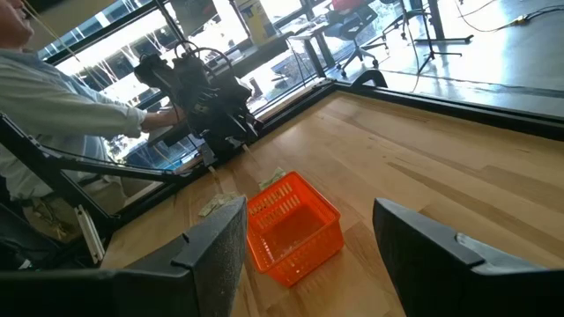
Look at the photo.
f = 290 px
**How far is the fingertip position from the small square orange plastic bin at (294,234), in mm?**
324 mm

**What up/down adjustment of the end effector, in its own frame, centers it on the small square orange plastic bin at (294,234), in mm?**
down: 194 mm

